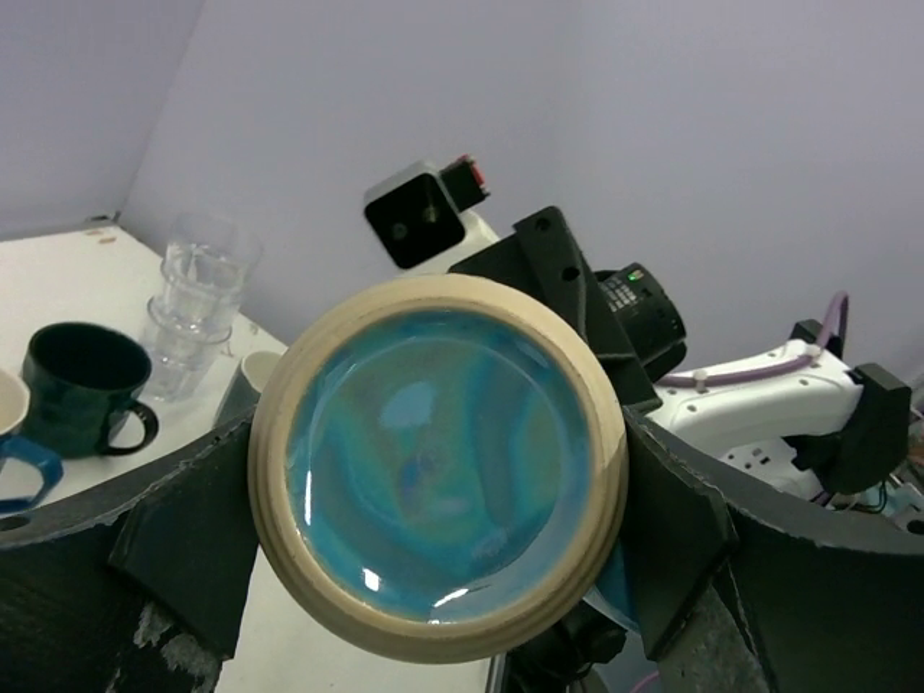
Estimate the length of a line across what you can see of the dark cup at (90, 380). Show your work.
Actual span ≈ 11.2 cm
Opposite edges: (90, 324), (90, 455)
Span in the image = 455 - 324 = 131 px
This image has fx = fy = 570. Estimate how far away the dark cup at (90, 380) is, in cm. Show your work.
Distance from the camera = focal length * actual span / span in the image = 570 * 11.2 / 131 = 48.7 cm
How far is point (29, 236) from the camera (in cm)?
69.7
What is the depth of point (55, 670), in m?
0.07
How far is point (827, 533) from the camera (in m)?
0.06
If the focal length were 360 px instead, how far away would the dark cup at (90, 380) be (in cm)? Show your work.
Distance from the camera = focal length * actual span / span in the image = 360 * 11.2 / 131 = 30.8 cm
